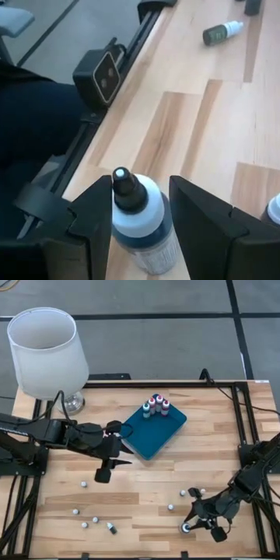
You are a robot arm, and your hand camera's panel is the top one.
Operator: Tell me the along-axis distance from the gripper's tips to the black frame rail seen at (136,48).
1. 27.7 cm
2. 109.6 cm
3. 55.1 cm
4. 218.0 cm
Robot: 1
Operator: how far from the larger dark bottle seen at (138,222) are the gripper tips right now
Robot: 1.8 cm.
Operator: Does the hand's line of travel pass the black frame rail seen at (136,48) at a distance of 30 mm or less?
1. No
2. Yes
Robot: 1
